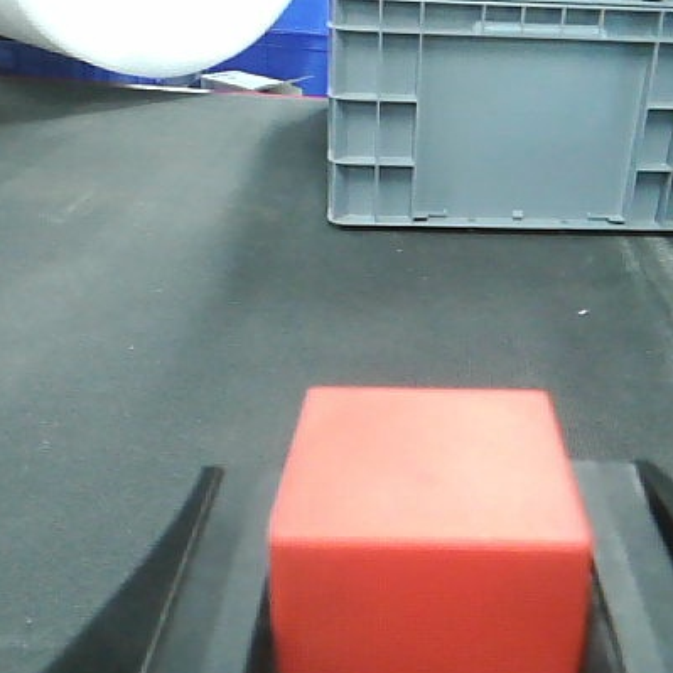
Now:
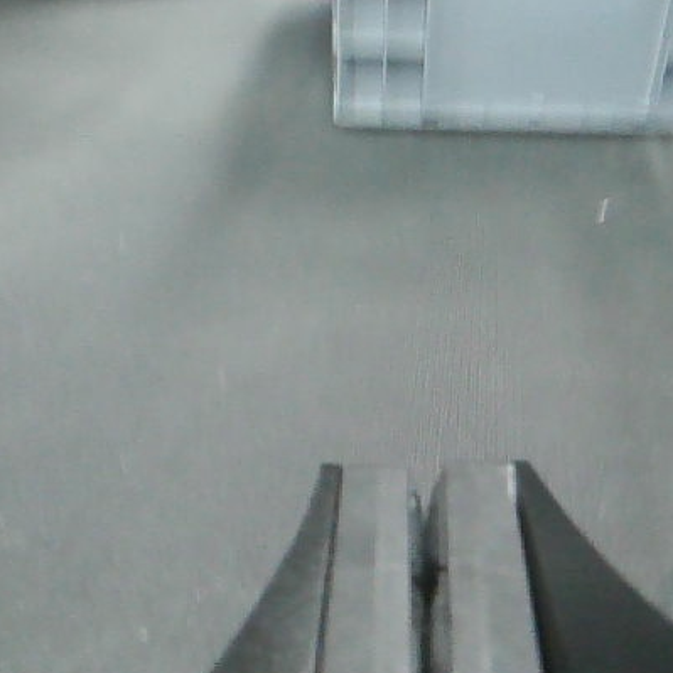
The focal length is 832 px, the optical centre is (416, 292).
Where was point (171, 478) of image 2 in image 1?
hidden
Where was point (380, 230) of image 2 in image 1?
[375, 330]
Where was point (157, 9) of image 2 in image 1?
[158, 114]
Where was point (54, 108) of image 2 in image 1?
[63, 213]
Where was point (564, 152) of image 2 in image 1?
[545, 252]
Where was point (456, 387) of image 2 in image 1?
hidden
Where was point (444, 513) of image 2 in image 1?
on the gripper
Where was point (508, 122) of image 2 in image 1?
[492, 224]
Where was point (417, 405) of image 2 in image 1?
hidden
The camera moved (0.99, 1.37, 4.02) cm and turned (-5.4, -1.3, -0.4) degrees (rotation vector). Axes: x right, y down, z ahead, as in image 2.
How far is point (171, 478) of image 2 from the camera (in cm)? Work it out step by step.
Same point in image 1: hidden, so can't triangulate
Estimated depth ≈ 38.7 cm
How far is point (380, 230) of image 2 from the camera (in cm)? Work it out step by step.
Same point in image 1: (375, 330)
Lens distortion: small
Corrected for the turn = (375, 330) rotated by (5.4, 1.3, 0.4) degrees = (394, 251)
Shift in y = 251 - 230 = 21 px
Pixels from centre = 251 - 292 = -41 px
Depth = (focal length * move down - pixels from centre * move ahead) / shift = (832 * 1.37 - (-41) * 4.02) / 21 = (1139.84 - (-164.82)) / 21 = 1304.66 / 21 = 62.1 cm
